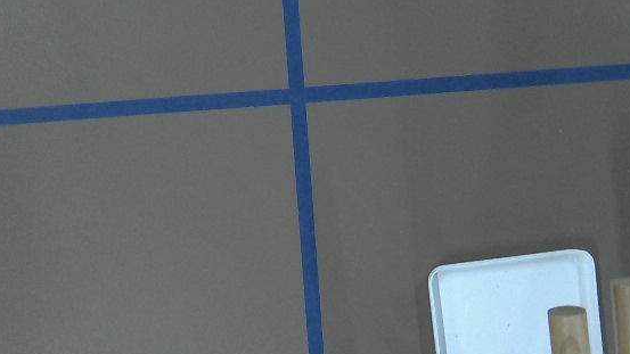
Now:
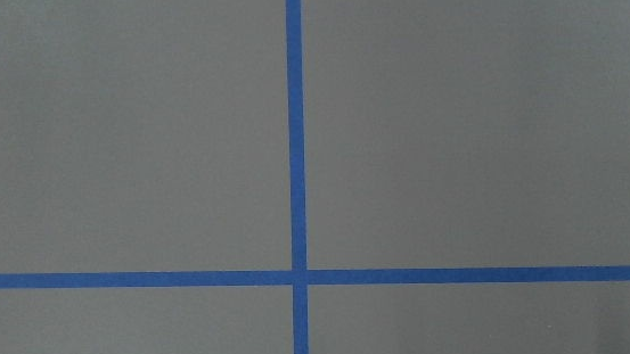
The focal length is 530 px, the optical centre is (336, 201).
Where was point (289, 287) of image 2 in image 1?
[287, 107]
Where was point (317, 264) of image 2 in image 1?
[314, 81]
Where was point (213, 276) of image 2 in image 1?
[208, 99]
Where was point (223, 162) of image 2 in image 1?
out of view
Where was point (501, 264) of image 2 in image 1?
[506, 69]
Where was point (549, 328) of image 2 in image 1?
[560, 133]
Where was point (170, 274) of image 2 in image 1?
[163, 101]
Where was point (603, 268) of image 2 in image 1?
[612, 66]
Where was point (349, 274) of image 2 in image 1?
[348, 90]
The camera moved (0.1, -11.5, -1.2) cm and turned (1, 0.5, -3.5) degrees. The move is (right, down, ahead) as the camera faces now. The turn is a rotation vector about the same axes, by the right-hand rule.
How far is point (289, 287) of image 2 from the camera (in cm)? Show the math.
Same point in image 1: (287, 107)
Lens distortion: small
With the camera's turn undone = (287, 107) rotated by (-1, -0.5, 3.5) degrees = (288, 113)
Disparity in y = 113 - 287 = -174 px
Pixels from centre = 113 - 201 = -88 px
Depth = (focal length * move down - pixels from centre * move ahead) / disparity = (530 * (-11.5) - (-88) * (-1.2)) / (-174) = (-6095 - 105.6) / (-174) = -6200.6 / (-174) = 35.6 cm
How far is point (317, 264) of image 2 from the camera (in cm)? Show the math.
Same point in image 1: (314, 81)
Lens distortion: small
With the camera's turn undone = (314, 81) rotated by (-1, -0.5, 3.5) degrees = (317, 89)
Disparity in y = 89 - 264 = -175 px
Pixels from centre = 89 - 201 = -112 px
Depth = (focal length * move down - pixels from centre * move ahead) / disparity = (530 * (-11.5) - (-112) * (-1.2)) / (-175) = (-6095 - 134.4) / (-175) = -6229.4 / (-175) = 35.6 cm
